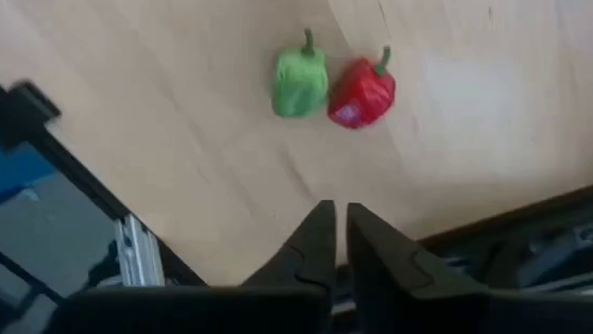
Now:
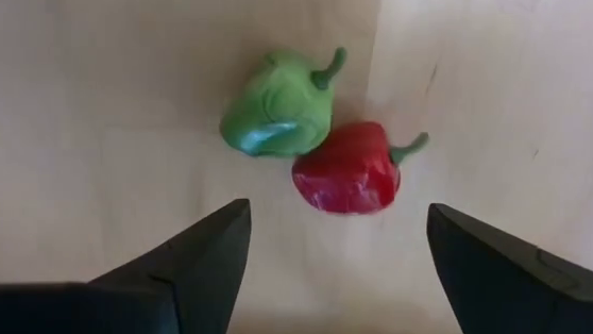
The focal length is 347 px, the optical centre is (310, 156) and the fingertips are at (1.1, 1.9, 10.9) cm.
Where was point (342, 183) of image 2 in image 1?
[357, 104]
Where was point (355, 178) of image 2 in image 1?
[362, 97]
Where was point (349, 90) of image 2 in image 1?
[335, 47]
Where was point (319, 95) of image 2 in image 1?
[311, 61]
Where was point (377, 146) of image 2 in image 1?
[362, 70]
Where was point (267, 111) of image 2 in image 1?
[287, 87]
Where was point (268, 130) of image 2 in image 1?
[294, 97]
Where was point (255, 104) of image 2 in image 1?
[280, 86]
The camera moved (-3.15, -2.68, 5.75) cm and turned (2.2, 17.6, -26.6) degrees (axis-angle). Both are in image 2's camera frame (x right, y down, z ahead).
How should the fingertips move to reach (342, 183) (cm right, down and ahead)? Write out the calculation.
Match in image 1: (357, 104)
Lens distortion: small
With the camera's turn undone = (357, 104) rotated by (-2.2, -17.6, 26.6) degrees = (269, 119)
Parallax in x = 269 - 342 = -73 px
Pixels from centre = 269 - 310 = -41 px
Depth = (focal length * move right - pixels from centre * move ahead) / parallax = (347 * (-3.15) - (-41) * 5.75) / (-73) = (-1093.05 - (-235.75)) / (-73) = -857.3 / (-73) = 11.7 cm
Right of the camera = (x - centre x) * depth / focal length = (342 - 310) * 11.7 / 347 = 1.1 cm
Down from the camera = (y - centre y) * depth / focal length = (183 - 156) * 11.7 / 347 = 0.9 cm
From the fingertips = (right, down, depth) - fingertips = (1.1, 0.9, 11.7) - (1.1, 1.9, 10.9) = (0.0, -1.0, 0.8) cm
Between the fingers? maybe
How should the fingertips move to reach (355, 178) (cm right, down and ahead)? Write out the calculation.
Match in image 1: (362, 97)
Lens distortion: small
With the camera's turn undone = (362, 97) rotated by (-2.2, -17.6, 26.6) degrees = (276, 116)
Parallax in x = 276 - 355 = -79 px
Pixels from centre = 276 - 310 = -34 px
Depth = (focal length * move right - pixels from centre * move ahead) / parallax = (347 * (-3.15) - (-34) * 5.75) / (-79) = (-1093.05 - (-195.5)) / (-79) = -897.55 / (-79) = 11.4 cm
Right of the camera = (x - centre x) * depth / focal length = (355 - 310) * 11.4 / 347 = 1.5 cm
Down from the camera = (y - centre y) * depth / focal length = (178 - 156) * 11.4 / 347 = 0.7 cm
From the fingertips = (right, down, depth) - fingertips = (1.5, 0.7, 11.4) - (1.1, 1.9, 10.9) = (0.4, -1.2, 0.5) cm
Between the fingers? maybe
